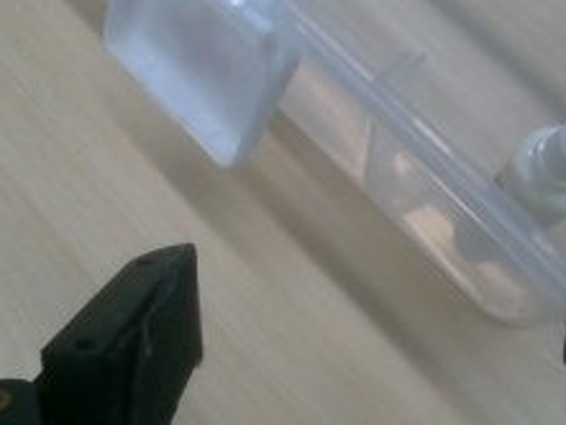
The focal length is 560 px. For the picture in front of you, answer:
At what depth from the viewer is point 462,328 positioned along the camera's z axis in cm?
21.6

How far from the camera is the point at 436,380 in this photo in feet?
0.697

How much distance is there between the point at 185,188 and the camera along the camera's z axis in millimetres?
243

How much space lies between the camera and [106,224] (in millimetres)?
243

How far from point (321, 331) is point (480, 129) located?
111 millimetres

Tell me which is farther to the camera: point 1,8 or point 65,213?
point 1,8

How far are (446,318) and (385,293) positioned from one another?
0.088 ft

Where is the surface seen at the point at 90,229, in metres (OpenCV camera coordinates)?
(-0.080, 0.007, 0.243)

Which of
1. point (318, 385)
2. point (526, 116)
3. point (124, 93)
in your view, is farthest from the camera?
point (124, 93)

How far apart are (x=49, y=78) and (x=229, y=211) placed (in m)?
0.105

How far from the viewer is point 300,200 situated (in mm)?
237

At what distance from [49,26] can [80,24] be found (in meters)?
0.014

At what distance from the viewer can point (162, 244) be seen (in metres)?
0.238

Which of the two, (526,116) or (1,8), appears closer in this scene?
(526,116)

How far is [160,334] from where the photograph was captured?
82mm

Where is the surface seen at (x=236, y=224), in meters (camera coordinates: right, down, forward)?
(-0.019, 0.005, 0.237)

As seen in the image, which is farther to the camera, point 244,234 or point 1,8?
point 1,8

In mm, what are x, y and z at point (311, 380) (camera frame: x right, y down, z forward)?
(11, 66, 217)

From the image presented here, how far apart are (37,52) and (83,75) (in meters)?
0.026

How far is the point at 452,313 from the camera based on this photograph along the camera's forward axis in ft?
0.716

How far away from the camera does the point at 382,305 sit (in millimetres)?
222

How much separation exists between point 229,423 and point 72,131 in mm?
143

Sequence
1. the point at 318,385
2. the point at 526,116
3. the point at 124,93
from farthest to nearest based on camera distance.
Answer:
the point at 124,93, the point at 526,116, the point at 318,385
